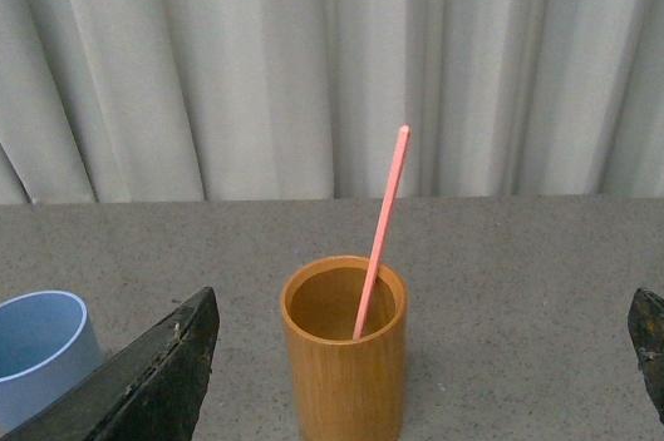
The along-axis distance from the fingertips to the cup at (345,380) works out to 126 millimeters.
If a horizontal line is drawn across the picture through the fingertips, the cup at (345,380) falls below it.
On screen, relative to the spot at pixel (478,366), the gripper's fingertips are higher.
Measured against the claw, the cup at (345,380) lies left.
